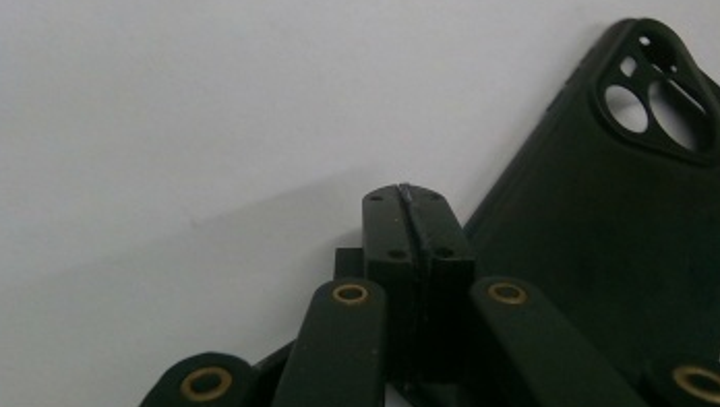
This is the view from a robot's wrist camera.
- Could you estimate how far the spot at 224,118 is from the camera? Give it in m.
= 0.115
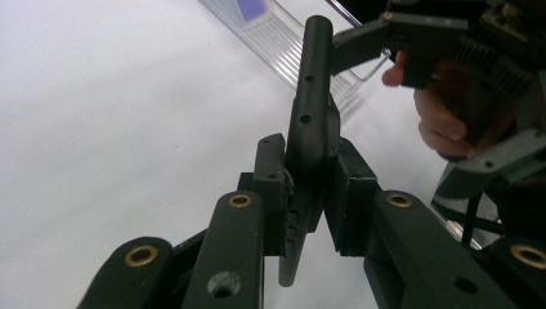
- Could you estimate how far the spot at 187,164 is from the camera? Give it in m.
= 0.254
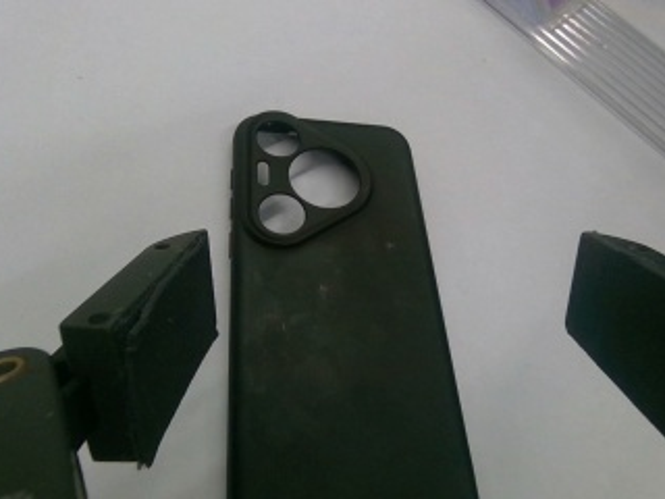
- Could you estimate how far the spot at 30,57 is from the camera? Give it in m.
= 0.194
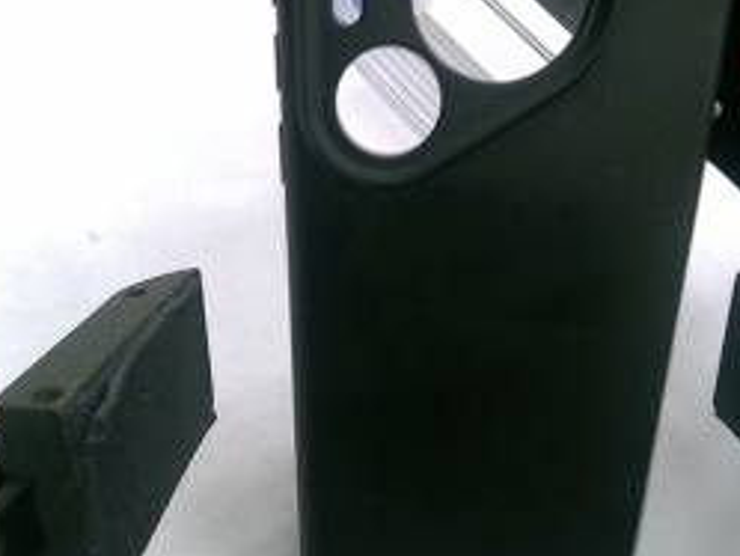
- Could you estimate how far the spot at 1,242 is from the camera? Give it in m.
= 0.197
